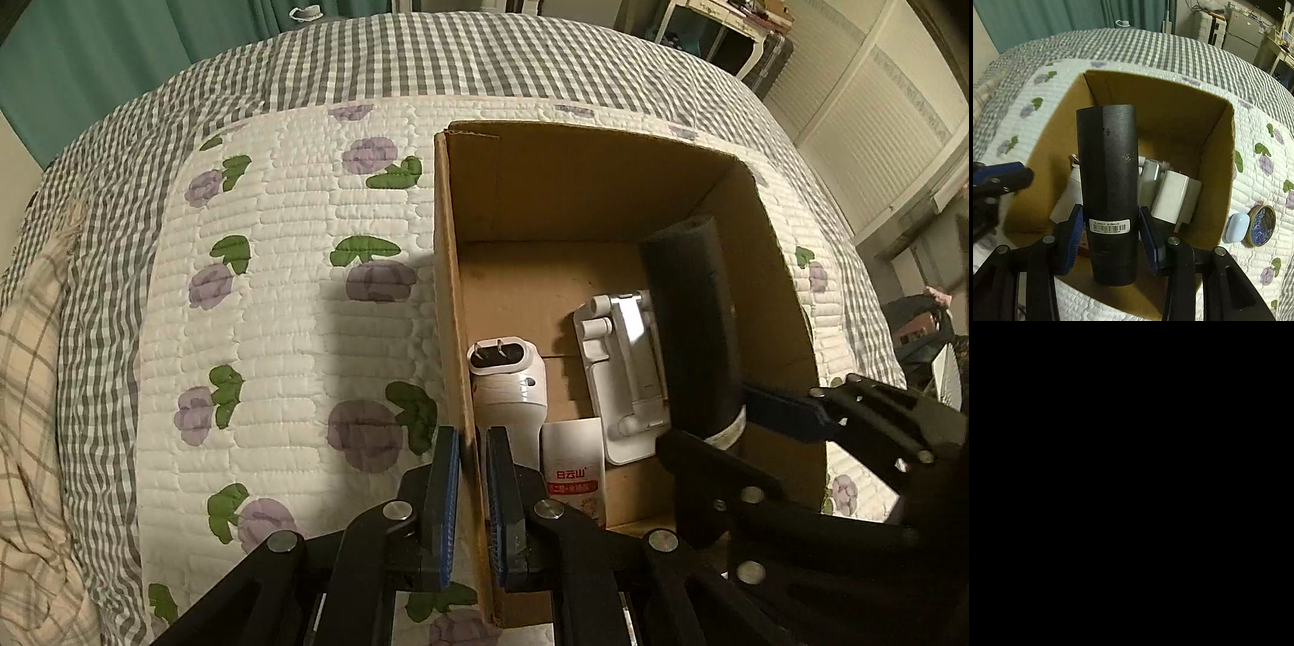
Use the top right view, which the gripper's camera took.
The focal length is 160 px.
- How wide does the black remote seen at (1107, 174) measure, in cm? No need to be exact. Leave out the unit.
= 4
- Which object, the box seen at (1164, 101) or the black remote seen at (1107, 174), has more distance to the camera?
= box
- Could you tell me how far apart the pale blue case seen at (1239, 227) and the box seen at (1164, 101) really are, in cm? No need to be exact. Leave out the unit.
= 22
